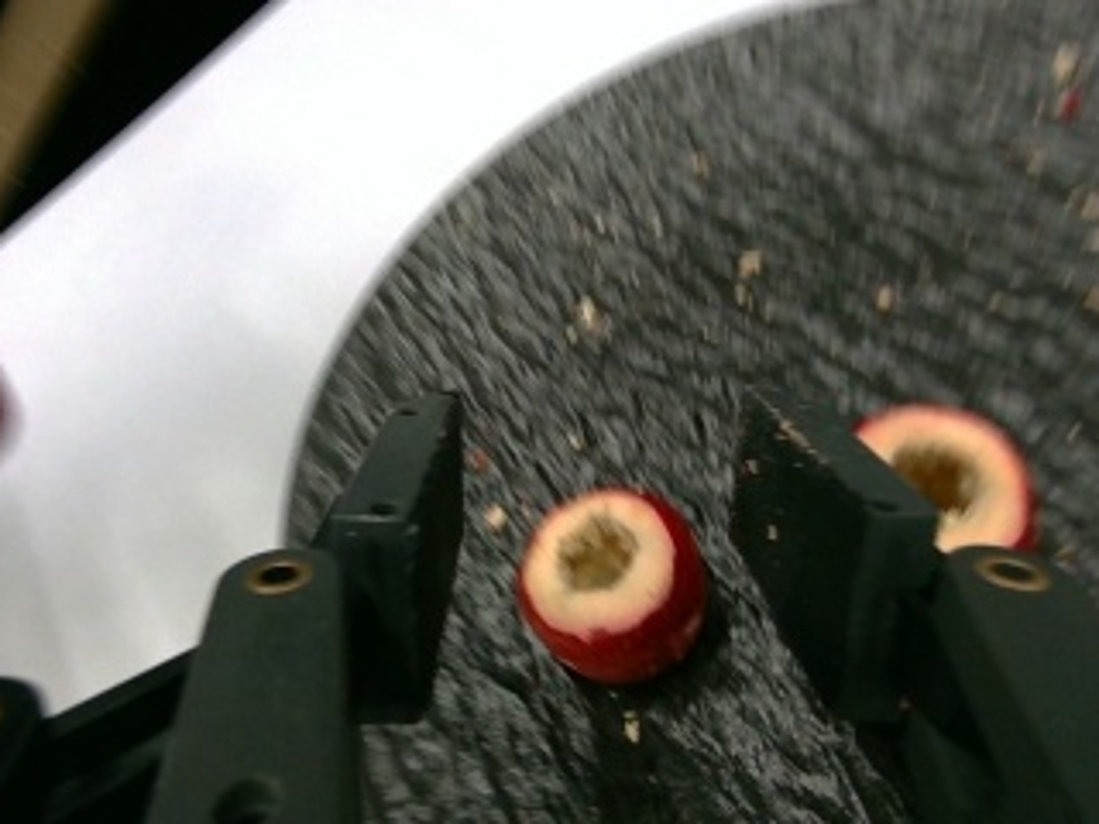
Prompt: How wide is the fruit near [613, 575] where the fingers would close on it? Measure in centimetres. Tell me briefly.
Response: Just about 3.1 cm.

